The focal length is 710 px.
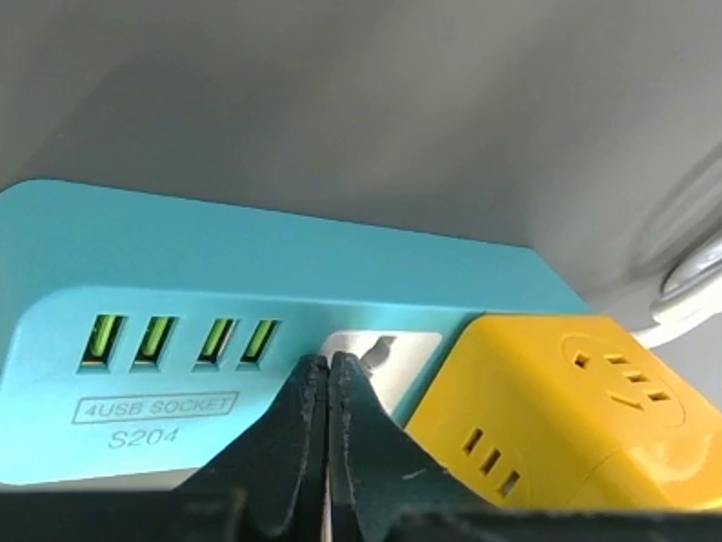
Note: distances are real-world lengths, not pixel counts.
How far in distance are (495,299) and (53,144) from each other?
0.107 meters

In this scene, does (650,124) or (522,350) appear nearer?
(522,350)

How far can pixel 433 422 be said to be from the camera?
0.173 meters

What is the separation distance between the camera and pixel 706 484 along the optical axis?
146 millimetres

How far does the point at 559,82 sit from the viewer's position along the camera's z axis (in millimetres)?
179

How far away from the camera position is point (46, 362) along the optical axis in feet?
0.381

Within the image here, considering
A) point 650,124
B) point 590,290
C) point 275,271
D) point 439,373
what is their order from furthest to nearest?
point 590,290
point 650,124
point 439,373
point 275,271

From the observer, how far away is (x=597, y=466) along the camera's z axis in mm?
140

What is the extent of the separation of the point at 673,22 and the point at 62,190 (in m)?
0.154

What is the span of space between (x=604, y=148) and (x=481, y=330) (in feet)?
0.246

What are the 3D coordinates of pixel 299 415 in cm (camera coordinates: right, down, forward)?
(-0.9, 2.2, 10.6)

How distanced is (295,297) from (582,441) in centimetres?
6.4

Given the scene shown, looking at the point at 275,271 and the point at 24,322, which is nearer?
the point at 24,322

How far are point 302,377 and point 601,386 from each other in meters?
0.072

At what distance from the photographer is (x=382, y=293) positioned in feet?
0.506

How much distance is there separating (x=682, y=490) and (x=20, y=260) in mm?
129

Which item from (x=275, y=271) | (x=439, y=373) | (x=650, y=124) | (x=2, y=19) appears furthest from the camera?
(x=650, y=124)

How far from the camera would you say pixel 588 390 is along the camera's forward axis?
15.6 centimetres

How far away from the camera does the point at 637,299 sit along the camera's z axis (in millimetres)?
277

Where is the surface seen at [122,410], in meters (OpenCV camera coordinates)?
(-0.045, 0.027, 0.133)

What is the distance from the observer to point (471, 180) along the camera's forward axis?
187mm

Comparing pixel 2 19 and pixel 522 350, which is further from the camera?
pixel 522 350

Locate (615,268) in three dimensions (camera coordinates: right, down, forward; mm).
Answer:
(89, -1, 253)
